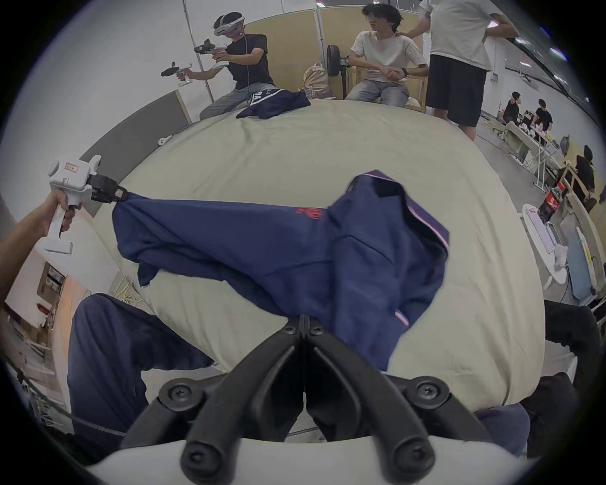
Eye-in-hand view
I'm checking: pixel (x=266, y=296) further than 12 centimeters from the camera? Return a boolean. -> true
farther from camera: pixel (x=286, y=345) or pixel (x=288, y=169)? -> pixel (x=288, y=169)
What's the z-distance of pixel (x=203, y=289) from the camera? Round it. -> 24 centimeters
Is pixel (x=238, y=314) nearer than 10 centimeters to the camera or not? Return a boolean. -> false
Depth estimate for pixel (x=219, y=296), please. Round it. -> 23 centimeters
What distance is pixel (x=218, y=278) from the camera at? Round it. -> 25 centimeters
